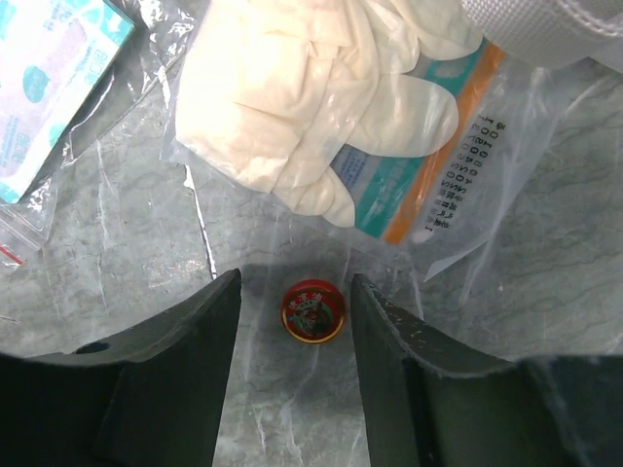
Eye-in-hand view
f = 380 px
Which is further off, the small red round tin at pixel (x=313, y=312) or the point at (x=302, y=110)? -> That would be the small red round tin at pixel (x=313, y=312).
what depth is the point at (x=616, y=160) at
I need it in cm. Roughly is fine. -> 13 cm.
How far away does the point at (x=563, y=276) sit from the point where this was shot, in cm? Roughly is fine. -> Estimated at 15 cm.
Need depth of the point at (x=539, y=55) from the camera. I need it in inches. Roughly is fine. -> Its depth is about 4 in.
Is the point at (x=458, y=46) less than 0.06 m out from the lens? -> no
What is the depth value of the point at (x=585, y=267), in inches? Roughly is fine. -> It's about 6 in away.
